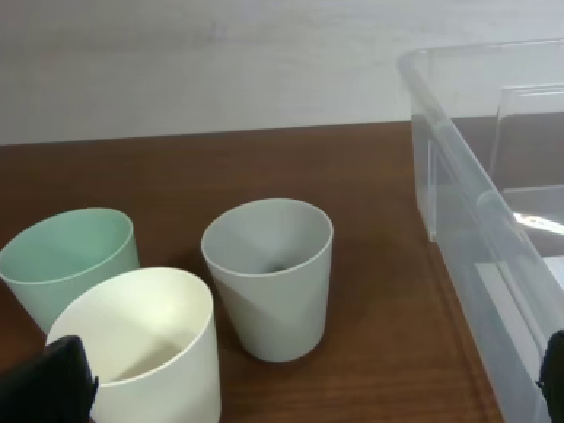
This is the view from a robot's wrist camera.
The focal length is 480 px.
gripper tip distance to the grey cup located at column 267, row 242: 23.0 cm
the green cup located at column 69, row 251 sideways distance from gripper: Left: 17.3 cm
forward gap from fingertips along the gripper's pointing direction to the green cup located at column 69, row 251: 20.0 cm
